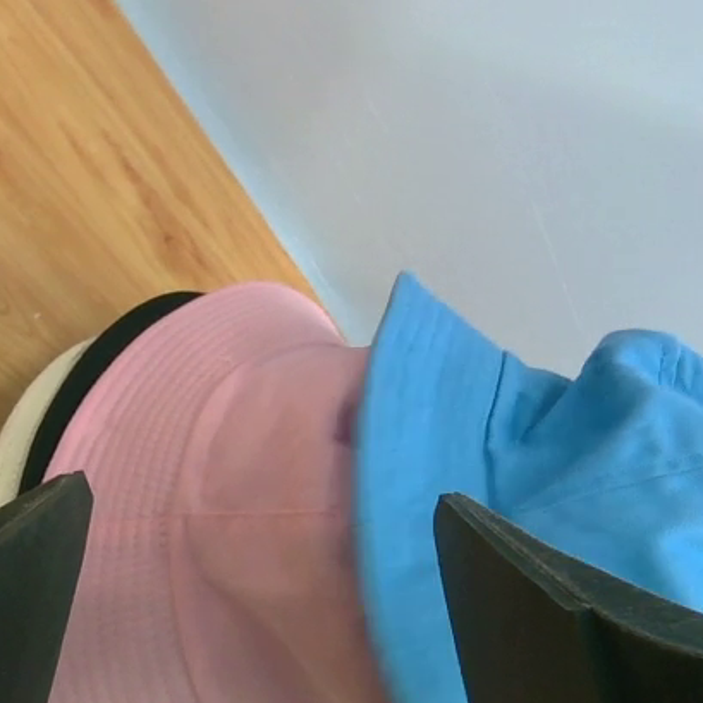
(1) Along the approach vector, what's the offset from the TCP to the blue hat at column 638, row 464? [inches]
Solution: 1.3 inches from the fingertips.
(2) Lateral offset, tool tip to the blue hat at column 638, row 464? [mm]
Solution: 107 millimeters to the right to line up with the blue hat at column 638, row 464.
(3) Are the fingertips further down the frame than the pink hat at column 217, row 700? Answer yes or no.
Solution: No.
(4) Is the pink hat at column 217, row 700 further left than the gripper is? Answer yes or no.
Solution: yes
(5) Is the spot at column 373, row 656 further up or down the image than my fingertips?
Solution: In the image, the spot at column 373, row 656 appears further down.
